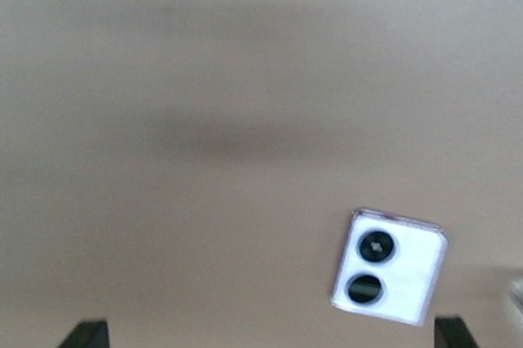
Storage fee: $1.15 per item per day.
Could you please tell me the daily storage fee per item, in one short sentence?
The storage fee is $1.15 per item per day.
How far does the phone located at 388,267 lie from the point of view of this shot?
Roughly 45 cm from the viewpoint.
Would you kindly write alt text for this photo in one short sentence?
A pale, rounded rectangular object with two dark circles lies on a plain brownish surface.
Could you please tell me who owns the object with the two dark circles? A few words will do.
Can't tell from the photo.
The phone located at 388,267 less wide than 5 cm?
No.
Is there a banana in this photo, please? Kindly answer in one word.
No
